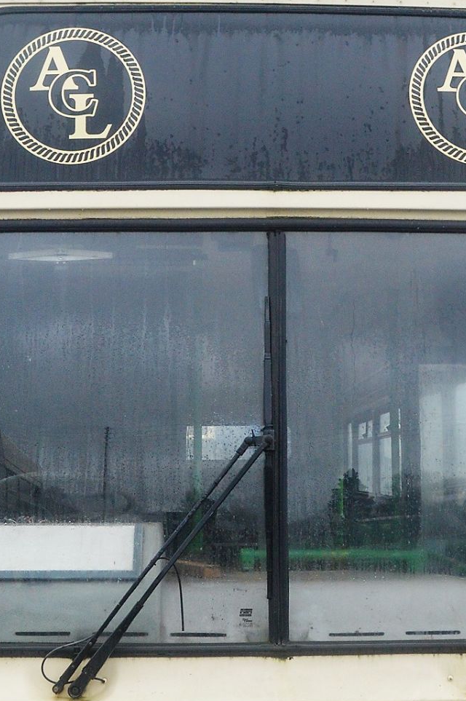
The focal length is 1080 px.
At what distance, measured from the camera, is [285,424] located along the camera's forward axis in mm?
3071

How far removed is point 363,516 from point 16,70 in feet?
5.53

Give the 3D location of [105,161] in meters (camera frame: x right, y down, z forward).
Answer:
(-0.38, -0.56, 3.22)

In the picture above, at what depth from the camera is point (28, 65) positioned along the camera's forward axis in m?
3.29

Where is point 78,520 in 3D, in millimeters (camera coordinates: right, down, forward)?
(-436, 481, 3068)

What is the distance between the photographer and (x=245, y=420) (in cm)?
308

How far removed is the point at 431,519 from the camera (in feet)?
10.1

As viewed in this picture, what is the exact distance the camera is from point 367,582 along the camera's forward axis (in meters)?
3.04

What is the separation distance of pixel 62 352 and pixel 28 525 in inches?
19.7

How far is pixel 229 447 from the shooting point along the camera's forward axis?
10.0 ft

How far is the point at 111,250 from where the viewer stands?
3.19 metres

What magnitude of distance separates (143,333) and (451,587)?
1.14 metres

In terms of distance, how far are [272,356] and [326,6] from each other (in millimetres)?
1101

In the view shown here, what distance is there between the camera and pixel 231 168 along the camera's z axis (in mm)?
3194

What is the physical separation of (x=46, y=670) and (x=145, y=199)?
1.35 m

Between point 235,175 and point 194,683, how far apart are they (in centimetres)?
144

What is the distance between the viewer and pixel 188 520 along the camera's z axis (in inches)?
116

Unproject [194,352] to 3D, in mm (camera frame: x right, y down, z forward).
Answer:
(-109, 6, 3113)
